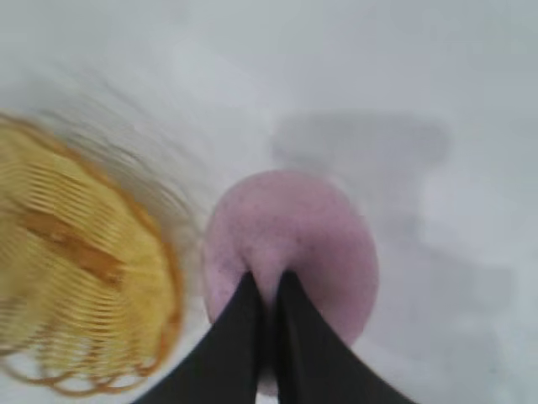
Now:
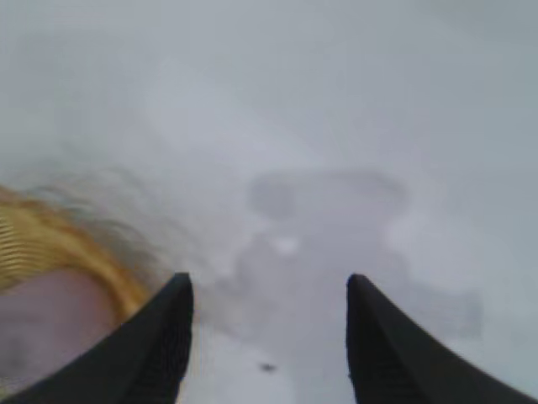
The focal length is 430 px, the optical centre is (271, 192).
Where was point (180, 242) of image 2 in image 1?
[192, 169]
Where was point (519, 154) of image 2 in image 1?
out of view
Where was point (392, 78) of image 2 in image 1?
out of view
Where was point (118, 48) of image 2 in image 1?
out of view
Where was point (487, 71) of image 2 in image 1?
out of view
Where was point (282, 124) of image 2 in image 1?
[299, 44]
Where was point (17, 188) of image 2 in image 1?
[30, 114]
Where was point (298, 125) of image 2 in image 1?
[316, 45]
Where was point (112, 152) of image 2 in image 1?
[122, 77]
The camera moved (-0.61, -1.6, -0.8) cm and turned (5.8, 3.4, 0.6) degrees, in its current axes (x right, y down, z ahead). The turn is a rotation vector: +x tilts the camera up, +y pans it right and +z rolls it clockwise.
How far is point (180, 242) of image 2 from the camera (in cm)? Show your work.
In image 1: (192, 169)
Lens distortion: small
With the camera's turn undone = (192, 169) rotated by (-5.8, -3.4, -0.6) degrees = (165, 214)
Disparity in y = 214 - 242 = -28 px
Pixels from centre = 214 - 192 = 22 px
Depth = (focal length * move down - pixels from centre * move ahead) / disparity = (430 * (-1.6) - 22 * (-0.8)) / (-28) = (-688 - (-17.6)) / (-28) = -670.4 / (-28) = 23.9 cm
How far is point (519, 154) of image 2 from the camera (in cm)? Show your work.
In image 1: out of view, so can't triangulate
Estimated depth ≈ 22.5 cm
